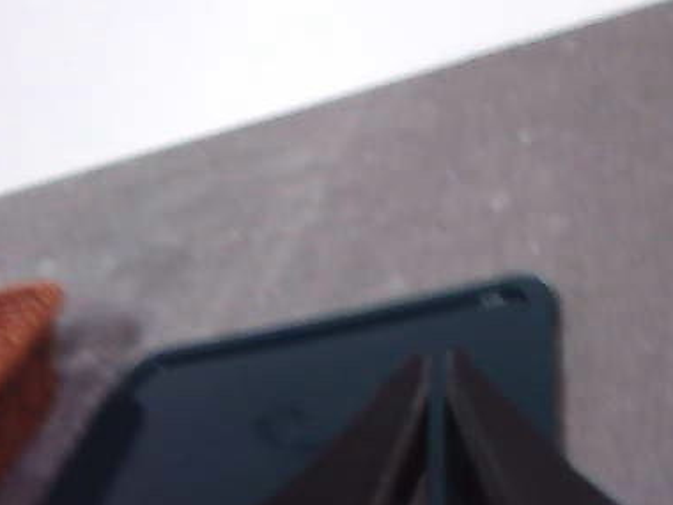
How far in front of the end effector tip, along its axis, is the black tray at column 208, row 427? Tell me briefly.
About 9.4 inches, forward only.
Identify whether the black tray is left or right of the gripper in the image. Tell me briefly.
Left, I think.
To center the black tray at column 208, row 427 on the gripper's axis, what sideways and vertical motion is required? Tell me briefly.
Shift 4.6 inches to the left and 7.8 inches down.
